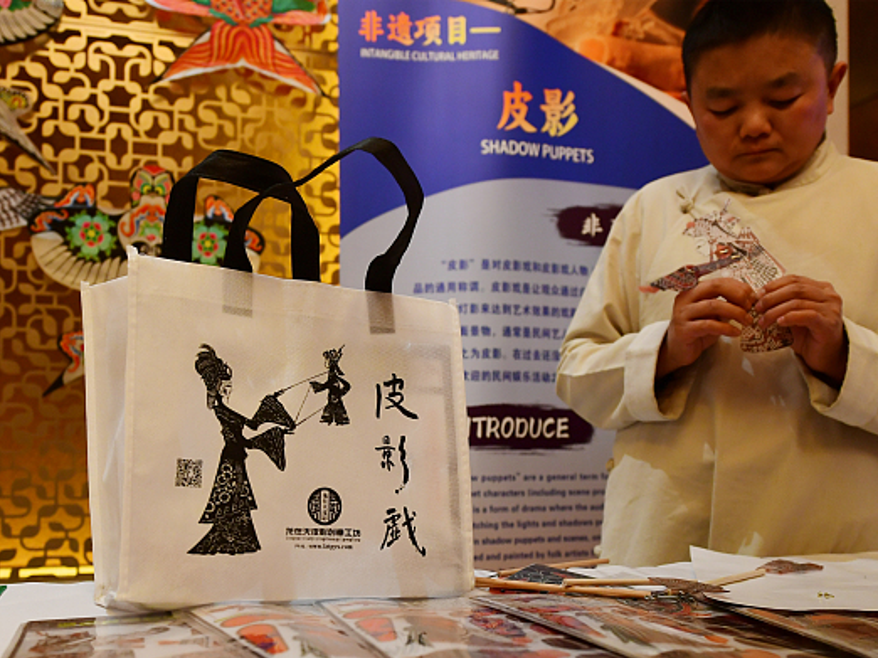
- further back: the surface at (481, 91) or the surface at (438, 399): The surface at (481, 91).
- camera-to-white paper sheet on table @ (853, 581) distance: 0.99 m.
- depth reading for the white canvas tote bag: 0.87 m.
- the surface at (542, 71) camera depth: 2.06 m.
- the surface at (542, 128) z distance from camera: 2.05 m.
- the white paper sheet on table @ (853, 581)–the surface at (542, 71) distance: 1.44 m.
